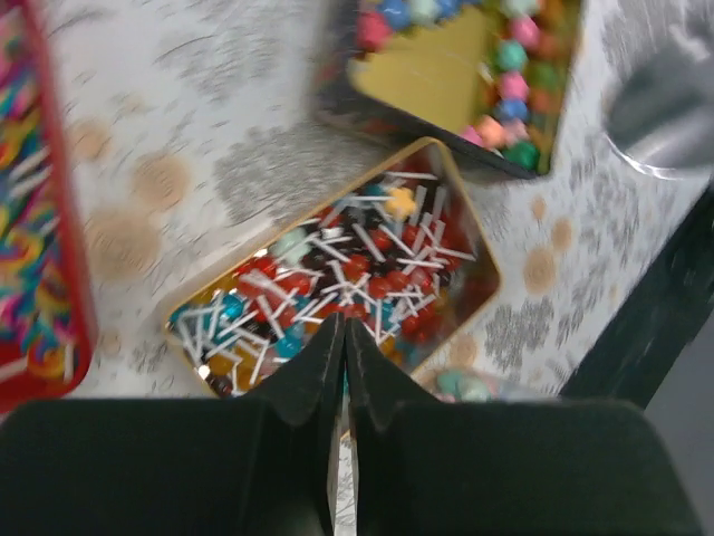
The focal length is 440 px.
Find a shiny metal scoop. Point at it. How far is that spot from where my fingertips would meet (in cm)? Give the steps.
Where the fingertips would meet: pixel (344, 325), depth ≈ 14.9 cm
Shiny metal scoop: pixel (661, 116), depth ≈ 45.3 cm
Ahead = object depth - fingertip depth = 45.3 - 14.9 = 30.4 cm
Right of the fingertips ≈ 32.9 cm
Down from the fingertips ≈ -18.1 cm
Straight-line distance = sqrt(ahead^2 + right^2 + down^2) = sqrt(30.4^2 + 32.9^2 + (-18.1)^2) = 48.3 cm
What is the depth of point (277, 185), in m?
0.267
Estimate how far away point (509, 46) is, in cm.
31.9
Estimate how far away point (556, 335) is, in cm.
39.8
